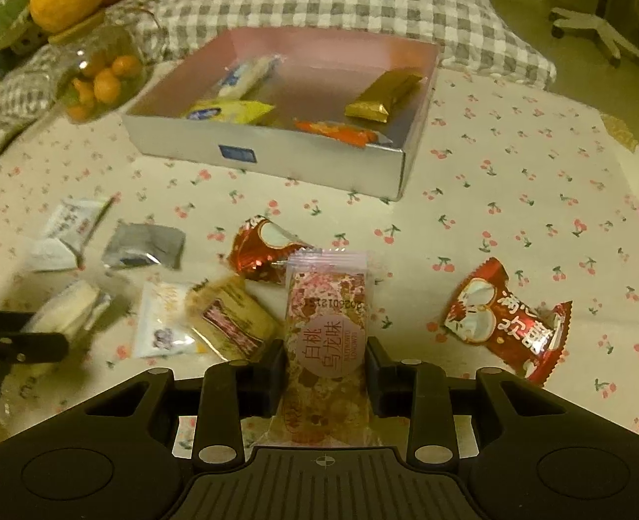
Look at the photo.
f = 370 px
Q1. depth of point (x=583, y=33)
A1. It's roughly 121.6 cm from the lens.

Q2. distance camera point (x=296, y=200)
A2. The depth is 26.0 cm.

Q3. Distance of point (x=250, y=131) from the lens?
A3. It's about 24.5 cm away.

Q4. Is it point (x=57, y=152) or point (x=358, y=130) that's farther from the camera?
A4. Point (x=57, y=152) sits farther back.

